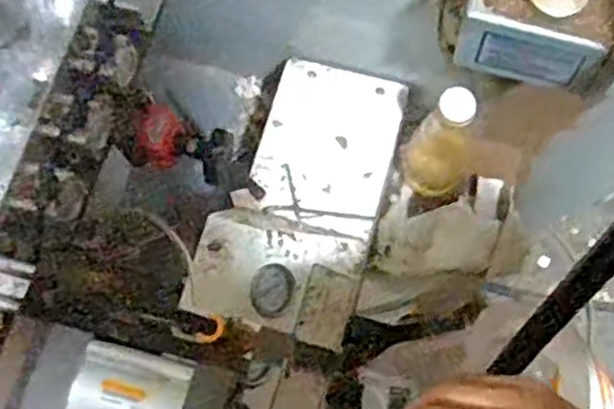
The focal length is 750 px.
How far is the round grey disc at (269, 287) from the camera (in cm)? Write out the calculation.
Edges: (273, 262), (273, 318)
Real size ≈ 5.6 cm
Apparent size = 318 − 262 = 56 px
Distance from the camera = focal length × real size ÷ apparent size = 750 × 5.6 ÷ 56 = 75.0 cm
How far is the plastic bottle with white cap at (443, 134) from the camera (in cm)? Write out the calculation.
Edges: (450, 87), (439, 196)
Real size ≈ 13.0 cm
Apparent size = √((450 − 439)² + (196 − 87)²) = 110 px
Distance from the camera = focal length × real size ÷ apparent size = 750 × 13.0 ÷ 110 = 88.6 cm
